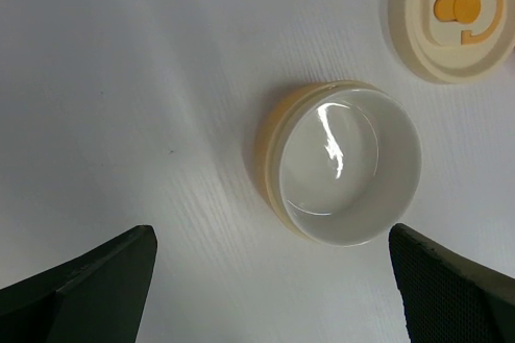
In image terms, the vertical direction the empty yellow tier located at 344,162 must move to reach the orange handle located at 459,5 is up.
Decreasing the gripper's distance from the orange handle located at 459,5 requires a lateral move to the right.
Since the empty yellow tier located at 344,162 won't move, the orange handle located at 459,5 must go to the left in the image to meet it.
